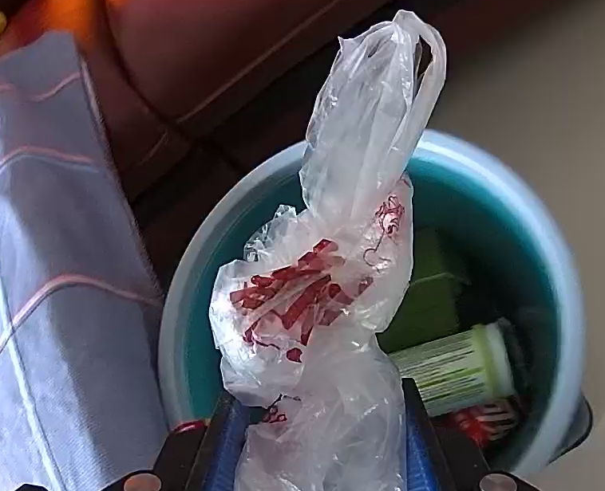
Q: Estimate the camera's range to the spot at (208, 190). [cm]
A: Around 63.8cm.
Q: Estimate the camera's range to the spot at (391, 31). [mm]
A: I'd estimate 118mm.
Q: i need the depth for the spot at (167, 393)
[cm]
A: 26.6cm or so.
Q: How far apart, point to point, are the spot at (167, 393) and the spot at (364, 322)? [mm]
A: roughly 190mm
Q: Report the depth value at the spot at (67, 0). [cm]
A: It's roughly 64.1cm from the lens.
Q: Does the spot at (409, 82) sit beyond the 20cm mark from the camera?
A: No
